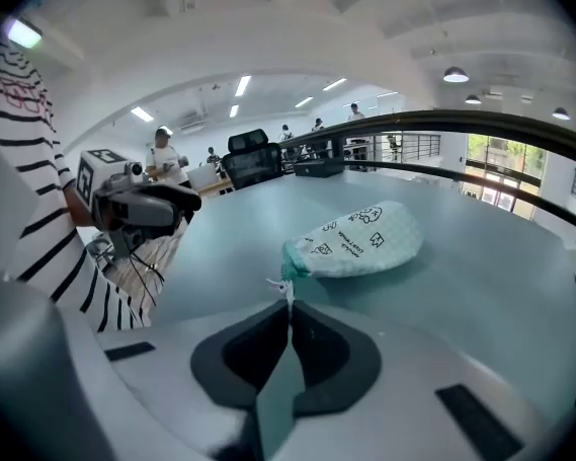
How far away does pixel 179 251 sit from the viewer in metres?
0.362

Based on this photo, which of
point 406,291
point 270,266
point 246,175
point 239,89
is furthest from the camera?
point 239,89

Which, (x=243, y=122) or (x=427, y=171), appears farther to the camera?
(x=243, y=122)

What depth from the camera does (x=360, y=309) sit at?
15.5 centimetres

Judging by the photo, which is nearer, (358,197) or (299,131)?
(358,197)

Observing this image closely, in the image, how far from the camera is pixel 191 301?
0.216m

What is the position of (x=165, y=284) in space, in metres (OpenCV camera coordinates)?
(-0.249, 0.111, 0.257)

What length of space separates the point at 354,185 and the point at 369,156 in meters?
3.879

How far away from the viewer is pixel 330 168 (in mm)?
721

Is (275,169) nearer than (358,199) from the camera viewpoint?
No

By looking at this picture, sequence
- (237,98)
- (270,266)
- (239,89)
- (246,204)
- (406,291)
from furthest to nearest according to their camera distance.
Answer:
(237,98)
(239,89)
(246,204)
(270,266)
(406,291)

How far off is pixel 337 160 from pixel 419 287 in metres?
0.743

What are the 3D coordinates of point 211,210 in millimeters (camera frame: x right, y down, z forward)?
(-342, -88, 637)

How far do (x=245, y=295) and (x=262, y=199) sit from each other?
0.459m

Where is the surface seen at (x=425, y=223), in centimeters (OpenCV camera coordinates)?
(30.2, -1.3, 26.9)

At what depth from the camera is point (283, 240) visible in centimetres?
32.8

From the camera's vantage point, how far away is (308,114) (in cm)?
543.4

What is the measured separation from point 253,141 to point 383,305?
1.456 meters

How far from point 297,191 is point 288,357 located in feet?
1.819

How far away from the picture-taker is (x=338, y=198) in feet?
1.565

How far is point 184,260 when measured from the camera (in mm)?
321

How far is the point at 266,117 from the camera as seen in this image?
5.244m

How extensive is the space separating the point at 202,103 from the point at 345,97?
518.6 cm
